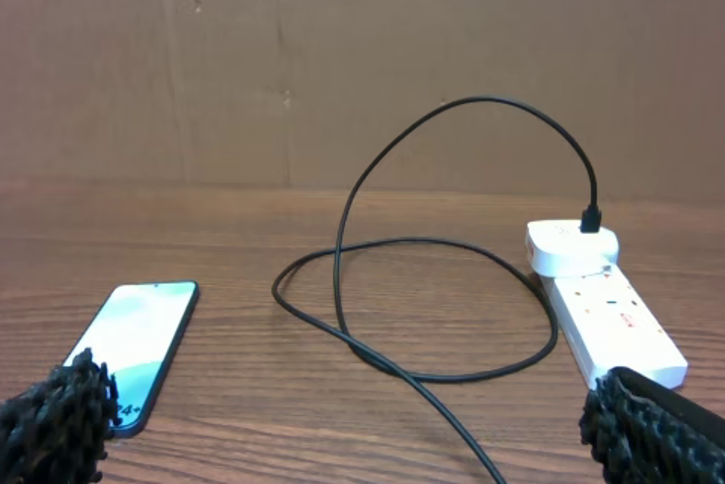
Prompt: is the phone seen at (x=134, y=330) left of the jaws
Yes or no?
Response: yes

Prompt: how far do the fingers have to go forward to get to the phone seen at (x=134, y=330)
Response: ~23.1 cm

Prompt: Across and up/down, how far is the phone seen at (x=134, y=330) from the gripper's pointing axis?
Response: left: 17.9 cm, then down: 17.0 cm

